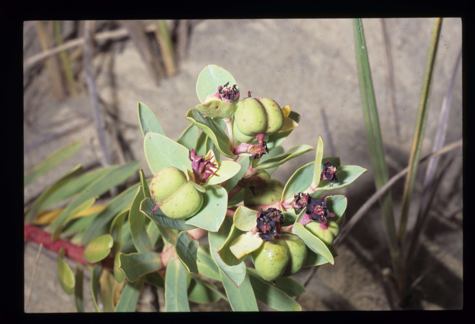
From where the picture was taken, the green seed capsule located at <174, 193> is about 59 mm away.
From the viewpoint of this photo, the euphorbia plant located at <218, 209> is 62 mm away.
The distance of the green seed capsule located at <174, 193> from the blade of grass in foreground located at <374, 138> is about 51 mm.
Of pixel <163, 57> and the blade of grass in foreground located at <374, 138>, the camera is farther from pixel <163, 57>.
